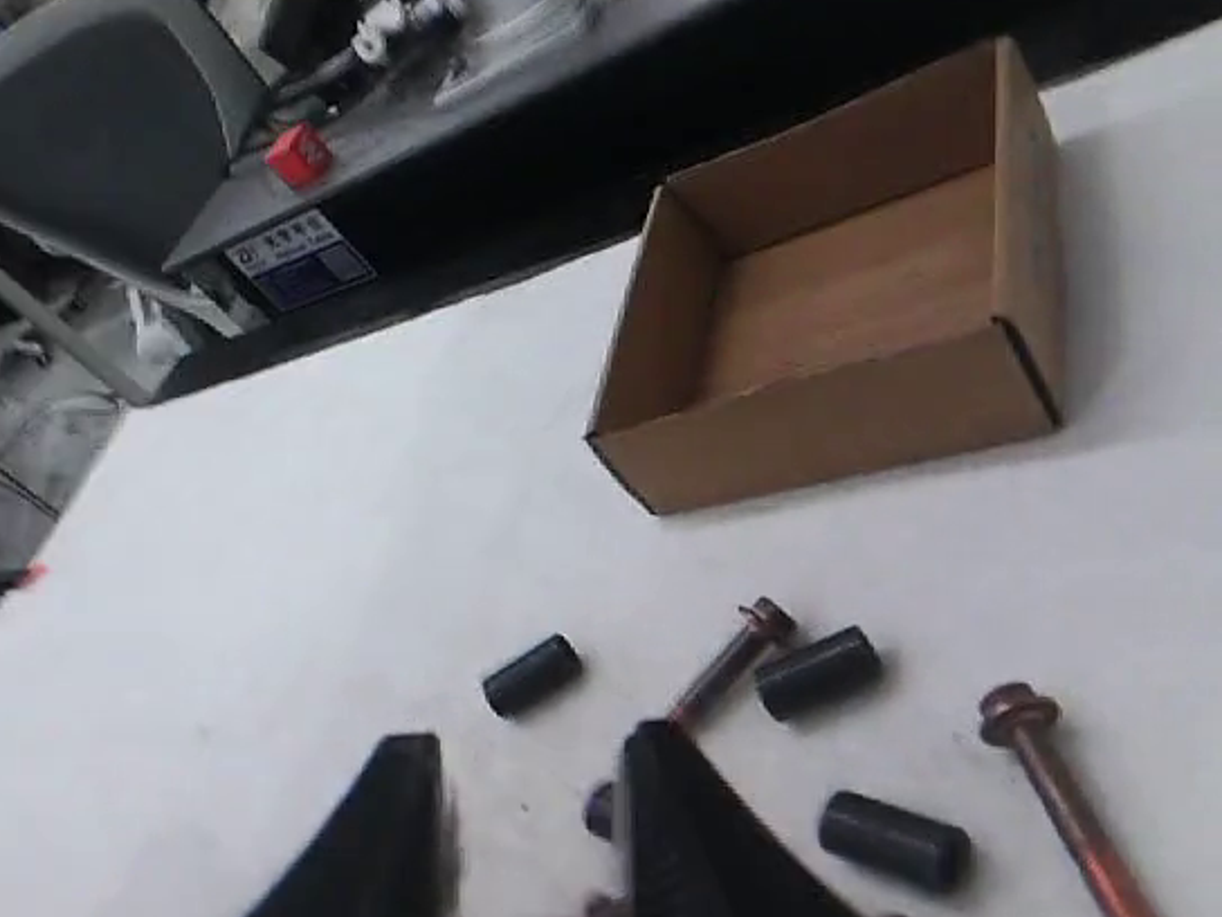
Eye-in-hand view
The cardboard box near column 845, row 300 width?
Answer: roughly 162 millimetres
